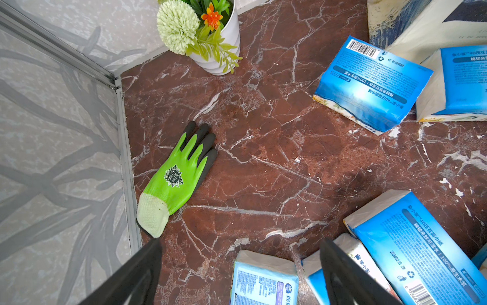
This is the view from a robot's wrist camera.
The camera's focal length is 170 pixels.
Does the pale-blue plastic-wrapped tissue pack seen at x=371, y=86 appear somewhere other than left of the photo's centre?
Yes
If the pale-blue plastic-wrapped tissue pack were pushed straight away from the green glove, which way would it move from the camera's view, left or right?
Right
From the camera's perspective, if the gripper moves sideways to knock the green glove aside, is the gripper side farthest from the green glove its left or right?
Right
